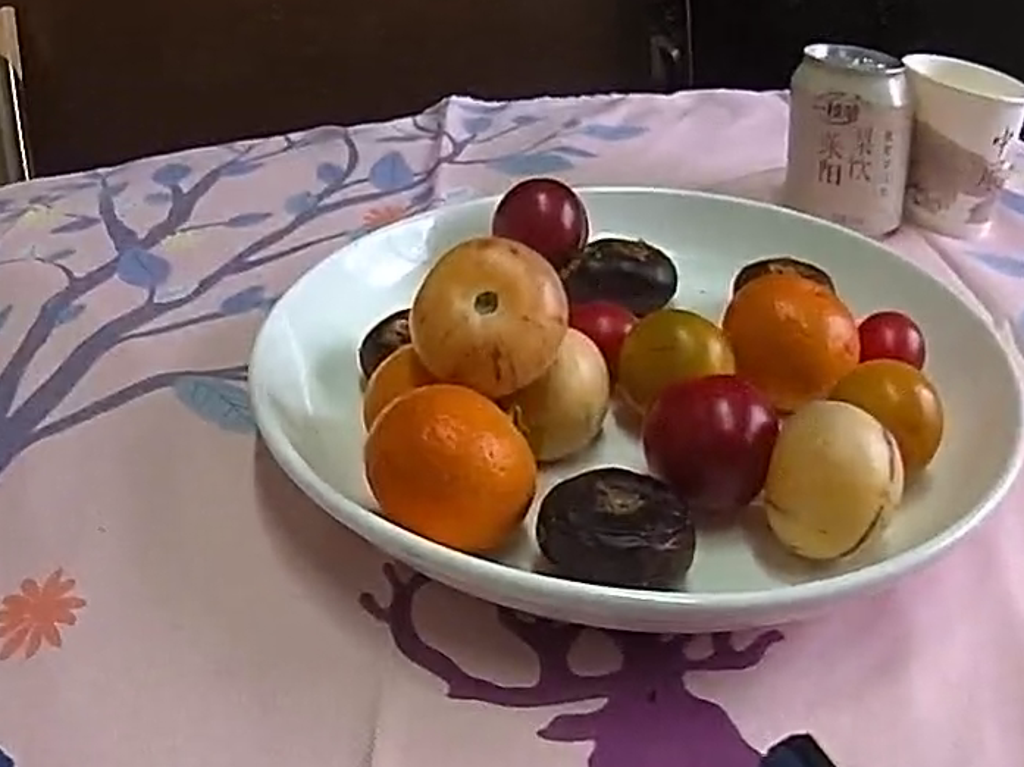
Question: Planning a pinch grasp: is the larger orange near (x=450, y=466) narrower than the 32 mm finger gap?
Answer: nope

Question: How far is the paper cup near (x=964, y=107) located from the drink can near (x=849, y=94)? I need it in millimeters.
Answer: about 63 mm

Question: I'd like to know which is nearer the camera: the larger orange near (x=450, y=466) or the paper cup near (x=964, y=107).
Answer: the larger orange

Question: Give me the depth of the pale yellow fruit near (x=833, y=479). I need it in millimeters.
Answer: about 205 mm

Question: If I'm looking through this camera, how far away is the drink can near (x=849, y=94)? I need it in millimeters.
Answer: about 356 mm

